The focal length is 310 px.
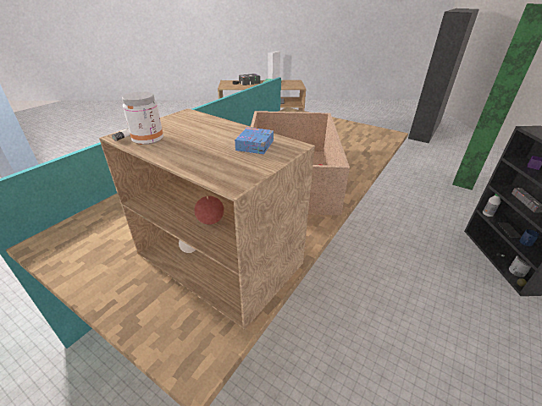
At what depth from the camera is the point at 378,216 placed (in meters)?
2.361

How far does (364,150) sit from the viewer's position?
1.749 meters

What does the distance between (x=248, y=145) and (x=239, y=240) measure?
0.777 feet

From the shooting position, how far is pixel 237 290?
92.1 cm

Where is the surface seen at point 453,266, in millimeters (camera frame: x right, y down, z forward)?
(1166, 403, 1949)

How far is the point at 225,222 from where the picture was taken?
0.853m

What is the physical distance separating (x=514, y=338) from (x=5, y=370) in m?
2.451

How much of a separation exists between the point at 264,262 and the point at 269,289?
131 millimetres

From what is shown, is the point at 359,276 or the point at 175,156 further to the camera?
the point at 359,276

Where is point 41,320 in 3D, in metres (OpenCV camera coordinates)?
(-1.200, 0.619, 1.599)

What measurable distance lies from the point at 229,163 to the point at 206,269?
438 mm

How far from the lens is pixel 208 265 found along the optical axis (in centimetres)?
100.4

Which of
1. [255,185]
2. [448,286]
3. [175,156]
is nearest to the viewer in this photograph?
[255,185]

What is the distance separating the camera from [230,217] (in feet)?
2.861

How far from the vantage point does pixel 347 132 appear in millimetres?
1963

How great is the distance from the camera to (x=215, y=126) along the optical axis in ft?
2.890

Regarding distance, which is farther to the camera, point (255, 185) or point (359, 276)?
point (359, 276)

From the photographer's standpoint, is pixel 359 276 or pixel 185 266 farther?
pixel 359 276

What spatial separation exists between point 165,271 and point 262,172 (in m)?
0.534

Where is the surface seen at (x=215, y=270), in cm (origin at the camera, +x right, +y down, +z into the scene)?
(-17.9, 21.8, 98.7)

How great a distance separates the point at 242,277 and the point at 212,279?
0.928ft

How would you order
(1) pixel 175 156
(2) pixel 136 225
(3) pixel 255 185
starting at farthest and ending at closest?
1. (2) pixel 136 225
2. (1) pixel 175 156
3. (3) pixel 255 185

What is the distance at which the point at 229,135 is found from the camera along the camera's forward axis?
827 millimetres
